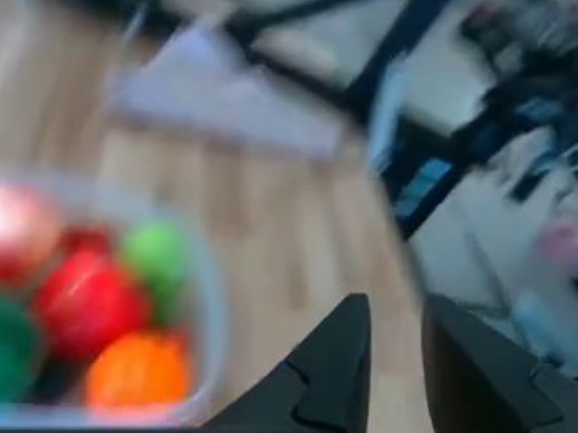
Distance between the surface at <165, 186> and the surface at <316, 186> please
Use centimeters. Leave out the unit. 16.7
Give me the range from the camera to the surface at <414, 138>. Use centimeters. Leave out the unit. 75.9
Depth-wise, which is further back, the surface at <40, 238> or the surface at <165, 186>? surface at <165, 186>
